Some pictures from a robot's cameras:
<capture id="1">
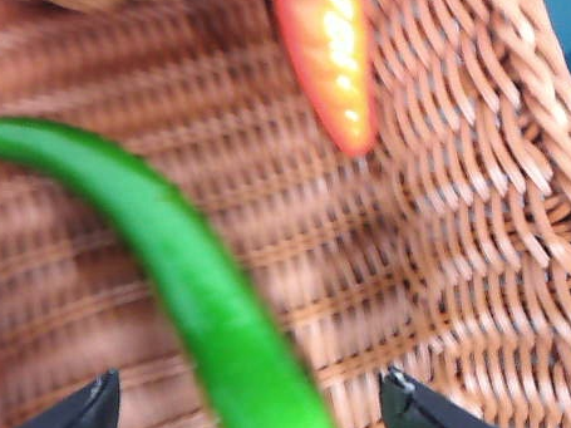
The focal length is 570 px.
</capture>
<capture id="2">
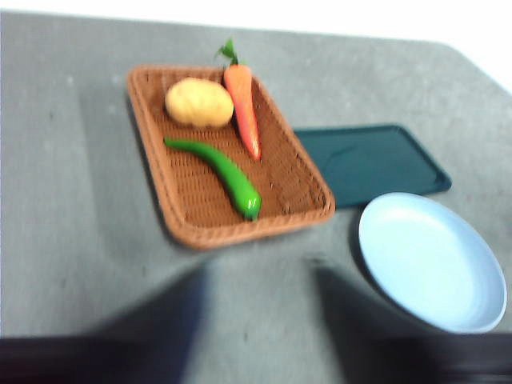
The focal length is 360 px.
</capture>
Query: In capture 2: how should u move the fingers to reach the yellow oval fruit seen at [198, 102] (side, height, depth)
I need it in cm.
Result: 8 centimetres to the left, 1 centimetre up and 38 centimetres forward.
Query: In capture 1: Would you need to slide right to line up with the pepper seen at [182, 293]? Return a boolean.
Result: False
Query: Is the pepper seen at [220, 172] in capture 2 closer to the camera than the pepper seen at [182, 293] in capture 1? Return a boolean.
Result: False
